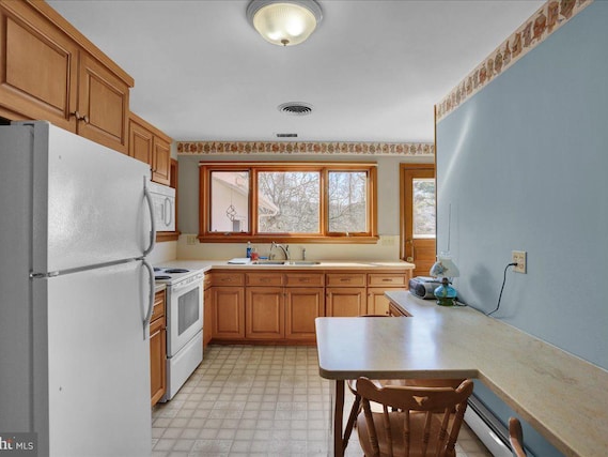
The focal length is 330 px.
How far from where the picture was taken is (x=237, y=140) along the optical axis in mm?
4008

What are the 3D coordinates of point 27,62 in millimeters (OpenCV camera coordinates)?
(-1061, -635, 1287)

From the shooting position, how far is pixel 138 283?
163 centimetres

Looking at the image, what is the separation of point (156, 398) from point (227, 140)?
2.81 m

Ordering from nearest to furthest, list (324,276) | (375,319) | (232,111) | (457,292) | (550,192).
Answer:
(550,192) → (375,319) → (457,292) → (232,111) → (324,276)

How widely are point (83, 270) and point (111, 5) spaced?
4.01ft

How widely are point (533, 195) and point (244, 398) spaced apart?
2.30 metres

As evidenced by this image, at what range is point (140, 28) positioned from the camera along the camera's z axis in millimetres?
1718

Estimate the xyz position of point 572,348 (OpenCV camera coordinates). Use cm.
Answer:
(110, 49, 137)

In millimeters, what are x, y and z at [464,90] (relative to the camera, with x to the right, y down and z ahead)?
(1091, -937, 2266)

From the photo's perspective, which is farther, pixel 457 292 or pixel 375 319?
pixel 457 292

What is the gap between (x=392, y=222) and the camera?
408 centimetres

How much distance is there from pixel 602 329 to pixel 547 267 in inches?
13.6

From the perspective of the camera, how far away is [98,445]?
4.25 feet

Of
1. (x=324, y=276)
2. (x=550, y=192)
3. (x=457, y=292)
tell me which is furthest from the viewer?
(x=324, y=276)

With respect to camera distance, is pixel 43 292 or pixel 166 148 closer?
pixel 43 292

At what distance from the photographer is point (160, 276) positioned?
2.58 meters

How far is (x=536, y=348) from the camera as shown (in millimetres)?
1453

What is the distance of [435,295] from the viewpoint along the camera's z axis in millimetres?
2230

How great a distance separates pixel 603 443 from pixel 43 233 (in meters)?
1.66

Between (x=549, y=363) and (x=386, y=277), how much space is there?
7.45 ft

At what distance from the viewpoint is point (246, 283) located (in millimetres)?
3552
